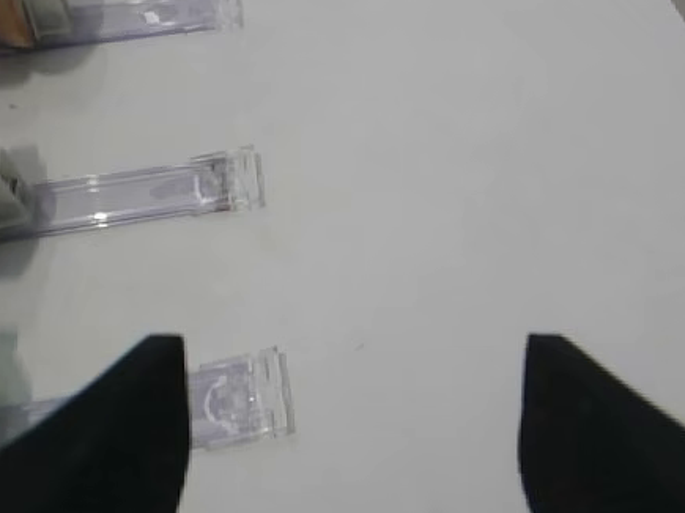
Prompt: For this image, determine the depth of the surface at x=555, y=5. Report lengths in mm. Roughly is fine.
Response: Its depth is about 474 mm.

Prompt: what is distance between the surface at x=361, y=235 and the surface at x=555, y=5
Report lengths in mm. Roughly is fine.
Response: Looks like 219 mm.

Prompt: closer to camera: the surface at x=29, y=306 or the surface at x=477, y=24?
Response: The surface at x=29, y=306 is in front.

